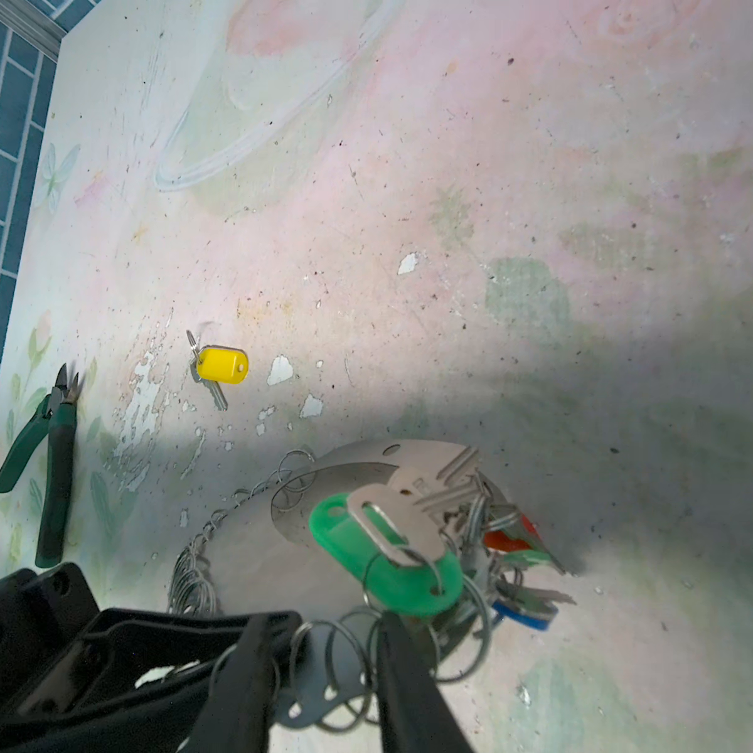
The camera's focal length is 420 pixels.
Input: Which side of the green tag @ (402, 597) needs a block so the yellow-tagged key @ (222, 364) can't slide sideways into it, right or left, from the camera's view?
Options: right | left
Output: left
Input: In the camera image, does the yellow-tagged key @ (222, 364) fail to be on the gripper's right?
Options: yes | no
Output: yes
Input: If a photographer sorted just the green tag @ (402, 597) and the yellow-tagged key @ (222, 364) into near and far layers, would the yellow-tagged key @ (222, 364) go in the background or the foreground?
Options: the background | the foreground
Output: the background
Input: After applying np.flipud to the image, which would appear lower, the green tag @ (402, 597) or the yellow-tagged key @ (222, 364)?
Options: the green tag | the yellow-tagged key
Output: the yellow-tagged key
